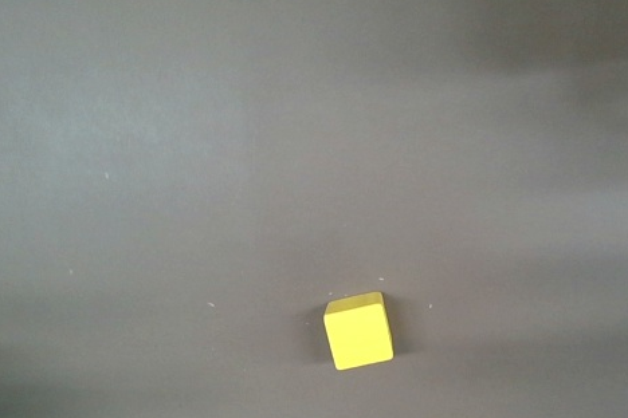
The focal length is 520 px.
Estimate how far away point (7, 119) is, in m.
0.45
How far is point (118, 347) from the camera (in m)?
0.49
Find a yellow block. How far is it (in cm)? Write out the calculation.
Pixel: (354, 320)
Edges: (327, 337), (387, 324)
Span in the image = sqrt((387 - 327)^2 + (337 - 324)^2) = 61 px
Physical span: about 5.1 cm
Distance from the camera = focal length * physical span / span in the image = 520 * 5.1 / 61 = 43.5 cm
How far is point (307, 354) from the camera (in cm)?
48.3
